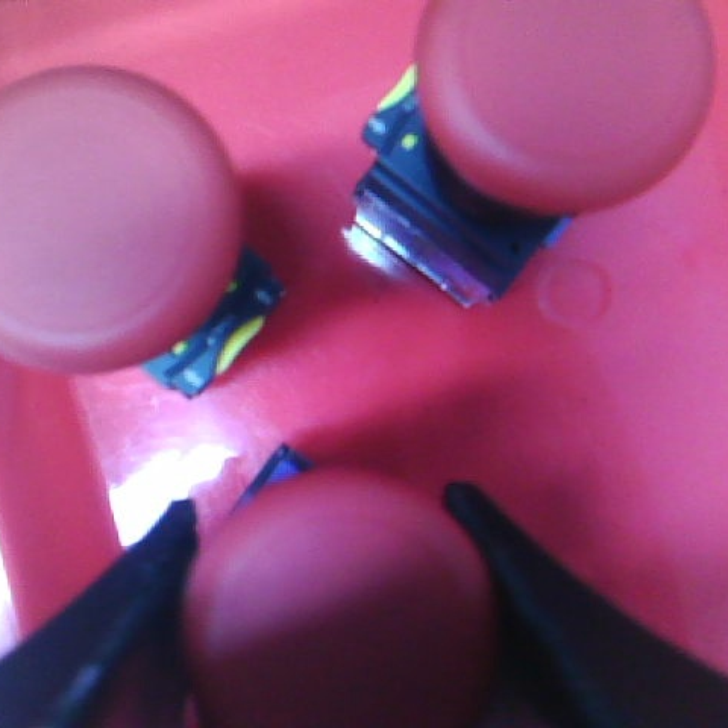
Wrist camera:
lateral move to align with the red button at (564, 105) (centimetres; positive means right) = 3
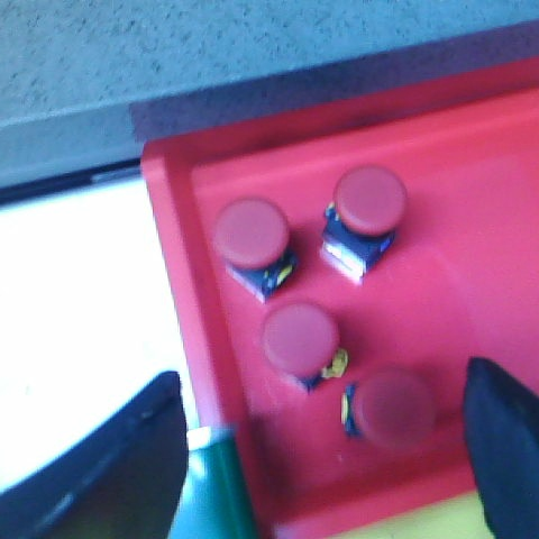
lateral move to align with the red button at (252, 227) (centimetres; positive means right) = -4
